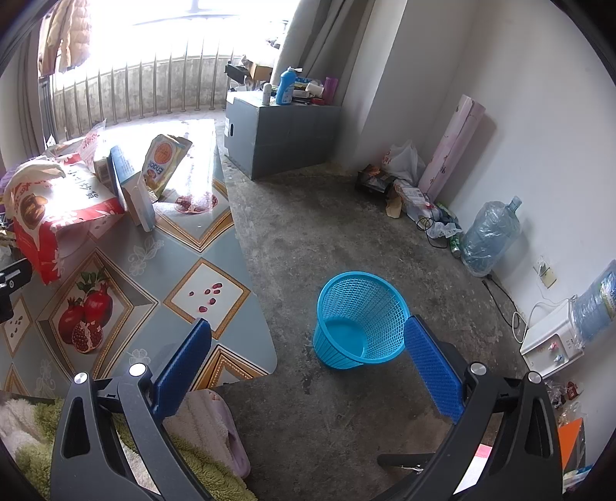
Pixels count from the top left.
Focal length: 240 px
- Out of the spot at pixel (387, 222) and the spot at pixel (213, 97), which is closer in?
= spot at pixel (387, 222)
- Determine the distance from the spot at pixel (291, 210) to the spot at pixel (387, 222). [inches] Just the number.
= 20.0
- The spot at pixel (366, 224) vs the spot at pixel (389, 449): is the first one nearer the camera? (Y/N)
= N
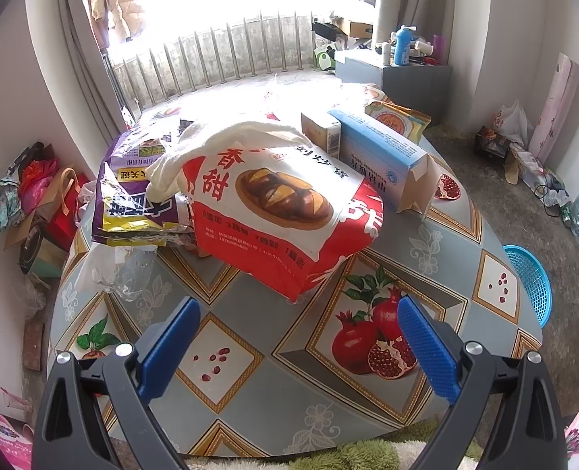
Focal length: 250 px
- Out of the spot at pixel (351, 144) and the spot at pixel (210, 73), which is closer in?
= spot at pixel (351, 144)
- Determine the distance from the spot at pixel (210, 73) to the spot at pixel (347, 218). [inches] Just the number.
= 95.5
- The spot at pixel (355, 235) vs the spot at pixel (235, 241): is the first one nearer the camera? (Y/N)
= Y
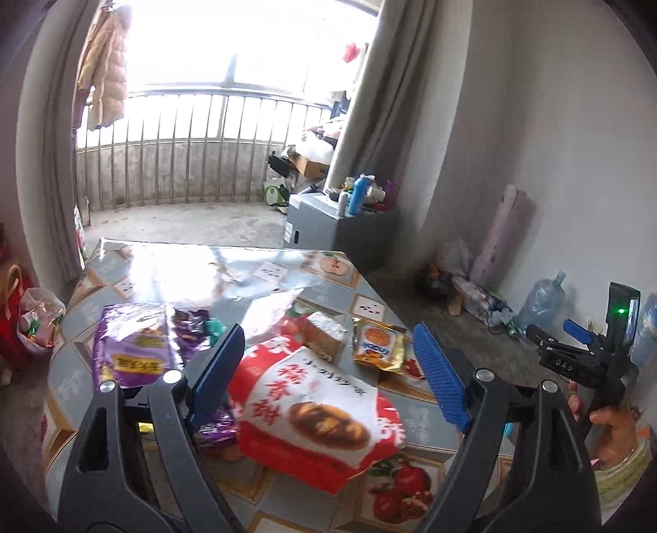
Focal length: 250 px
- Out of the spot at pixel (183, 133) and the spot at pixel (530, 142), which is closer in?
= spot at pixel (530, 142)
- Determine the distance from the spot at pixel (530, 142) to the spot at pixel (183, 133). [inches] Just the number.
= 105.3
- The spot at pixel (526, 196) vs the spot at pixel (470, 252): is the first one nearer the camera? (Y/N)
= Y
